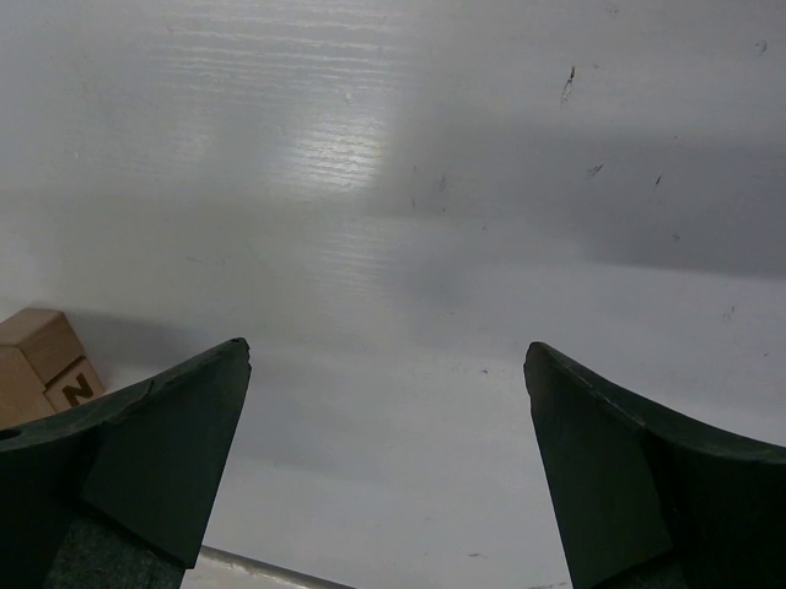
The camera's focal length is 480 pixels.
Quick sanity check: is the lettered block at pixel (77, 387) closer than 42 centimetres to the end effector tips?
yes
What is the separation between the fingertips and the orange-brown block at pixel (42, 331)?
~21.9 centimetres
